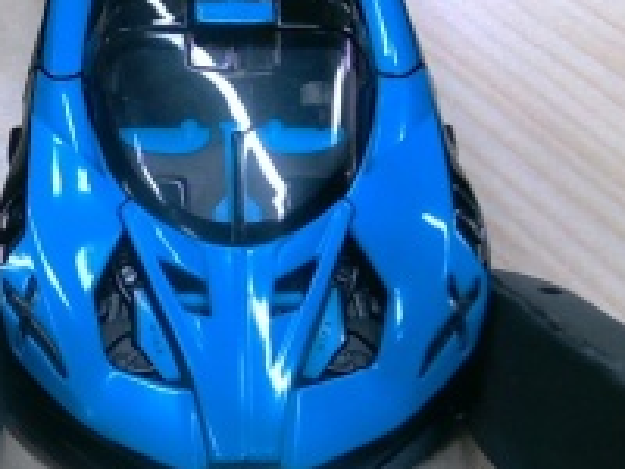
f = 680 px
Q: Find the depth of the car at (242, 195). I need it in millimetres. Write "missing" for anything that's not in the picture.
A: The camera is 86 mm from the car at (242, 195).
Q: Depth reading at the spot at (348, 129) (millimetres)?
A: About 93 mm from the camera.
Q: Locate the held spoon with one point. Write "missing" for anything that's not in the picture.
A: missing
